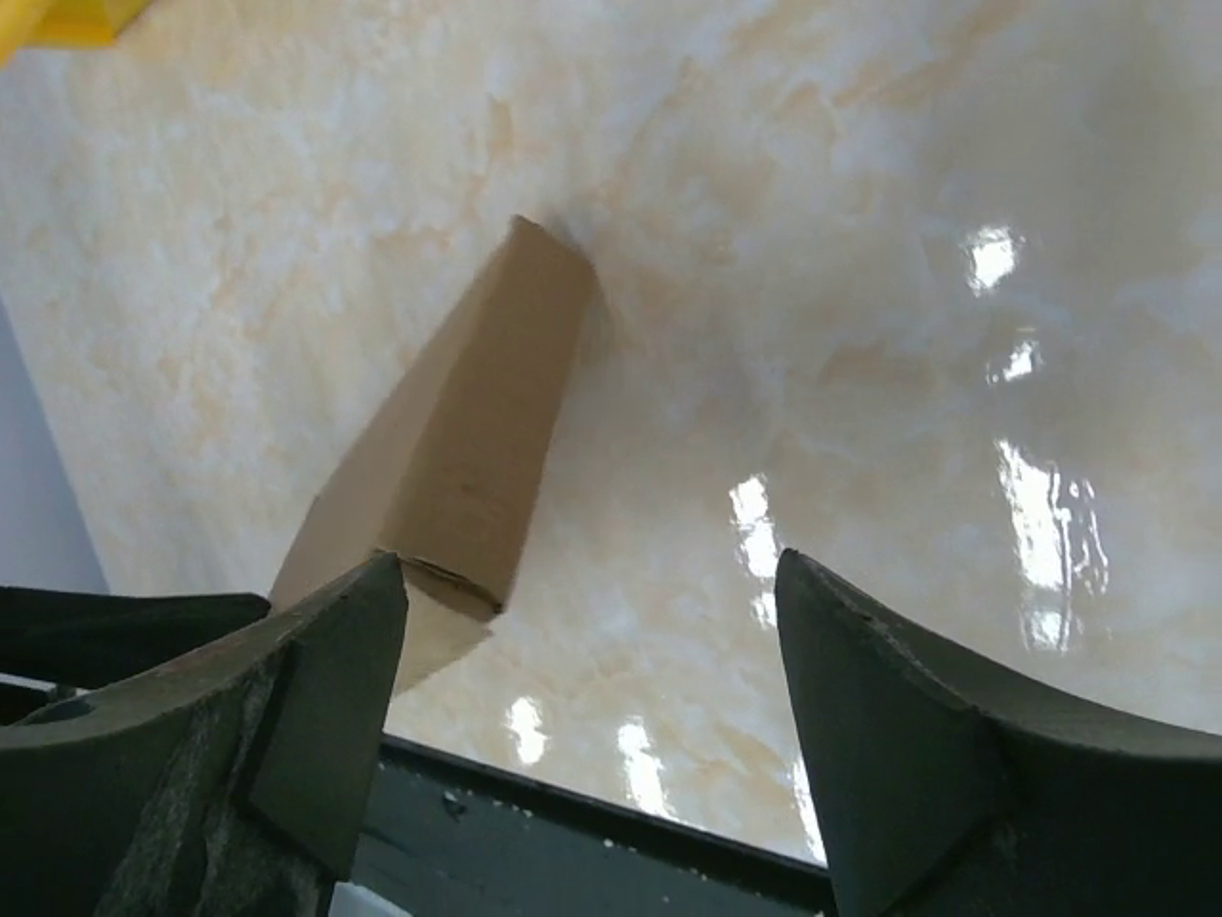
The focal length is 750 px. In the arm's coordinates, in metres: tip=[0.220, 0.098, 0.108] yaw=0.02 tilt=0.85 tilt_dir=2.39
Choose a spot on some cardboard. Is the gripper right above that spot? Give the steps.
Cardboard: at (440, 478)
Going straight down, the gripper lands at: (807, 453)
Offset right in the picture ≈ -0.048 m
Offset up in the picture ≈ 0.007 m, after correcting for the viewing angle (in raw pixels, the point is below the landing spot)
Picture right, in the arm's axes = (cos(yaw), sin(yaw)) = (cos(0.02), sin(0.02)) = (1.000, 0.020)
Picture up, in the arm's axes = (-sin(yaw), cos(yaw)) = (-0.020, 1.000)
Move = offset right × picture right + offset up × picture up = -0.048 × (1.000, 0.020) + 0.007 × (-0.020, 1.000) = (-0.048, 0.006) m
Goal = tip + move = (0.220, 0.098) + (-0.048, 0.006) = (0.172, 0.104) m
Distance to move = √((-0.048)² + 0.006²) = 0.048 m
Lined up (within 0.02 m)? 0.048 ≥ 0.02, so no
